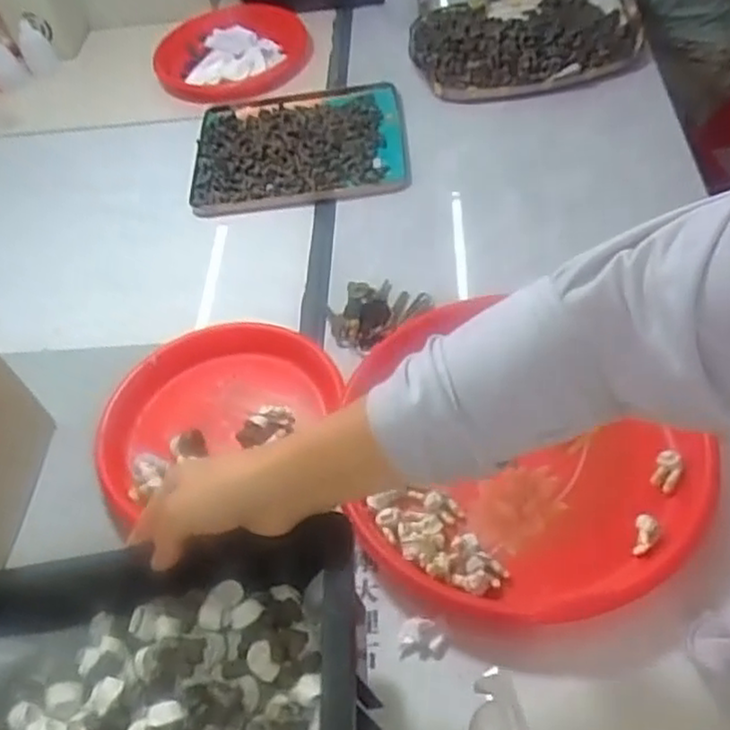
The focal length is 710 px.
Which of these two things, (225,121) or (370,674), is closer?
(370,674)

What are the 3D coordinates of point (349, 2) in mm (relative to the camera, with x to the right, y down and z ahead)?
(-26, -592, 1167)

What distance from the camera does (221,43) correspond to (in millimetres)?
1150

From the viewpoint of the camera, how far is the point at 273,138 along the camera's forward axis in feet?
3.04

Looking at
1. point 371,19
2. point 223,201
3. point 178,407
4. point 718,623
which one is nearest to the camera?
point 718,623

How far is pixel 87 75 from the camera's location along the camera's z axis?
1.10 meters

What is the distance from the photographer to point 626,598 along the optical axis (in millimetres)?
508

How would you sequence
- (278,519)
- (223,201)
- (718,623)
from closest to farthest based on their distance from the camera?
(278,519)
(718,623)
(223,201)

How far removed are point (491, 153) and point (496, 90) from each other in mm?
111

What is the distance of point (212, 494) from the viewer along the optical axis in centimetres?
40.7

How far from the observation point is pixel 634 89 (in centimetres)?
90.2

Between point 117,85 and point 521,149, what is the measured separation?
650mm

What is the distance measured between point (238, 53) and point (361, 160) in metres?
0.33

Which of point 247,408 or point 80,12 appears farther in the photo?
point 80,12

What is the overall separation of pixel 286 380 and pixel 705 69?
0.98 metres

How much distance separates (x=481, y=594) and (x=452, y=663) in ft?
0.17

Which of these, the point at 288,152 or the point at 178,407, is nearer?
the point at 178,407

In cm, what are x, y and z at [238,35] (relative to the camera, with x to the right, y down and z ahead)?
(-19.7, -51.2, 111.1)

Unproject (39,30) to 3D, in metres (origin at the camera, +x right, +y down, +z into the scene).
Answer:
(-0.508, -0.520, 1.112)

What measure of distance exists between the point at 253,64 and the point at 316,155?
246 mm

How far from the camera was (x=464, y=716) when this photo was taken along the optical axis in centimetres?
48.5

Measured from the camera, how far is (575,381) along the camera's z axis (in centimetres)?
35.6

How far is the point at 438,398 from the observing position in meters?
0.37
